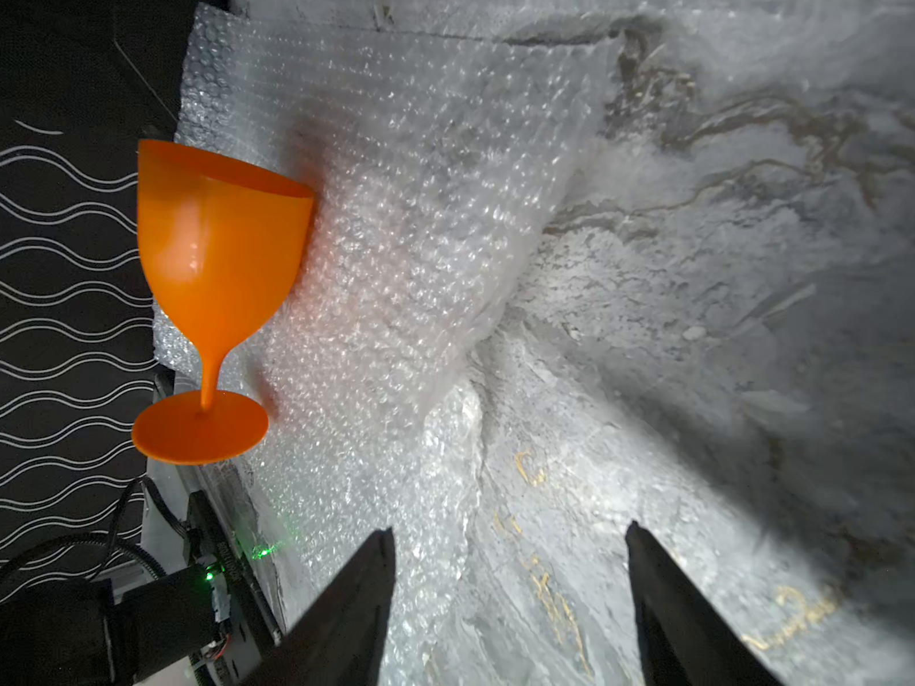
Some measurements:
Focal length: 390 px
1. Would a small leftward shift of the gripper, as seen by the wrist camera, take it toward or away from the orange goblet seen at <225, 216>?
toward
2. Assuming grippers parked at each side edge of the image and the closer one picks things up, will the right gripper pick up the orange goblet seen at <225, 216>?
no
